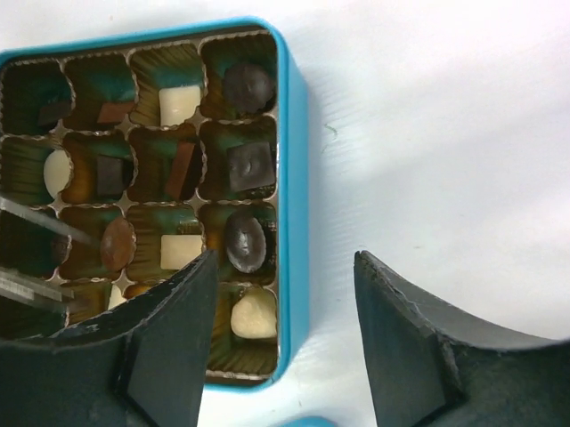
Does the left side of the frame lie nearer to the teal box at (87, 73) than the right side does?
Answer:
yes
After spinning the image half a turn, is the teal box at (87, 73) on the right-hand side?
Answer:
yes
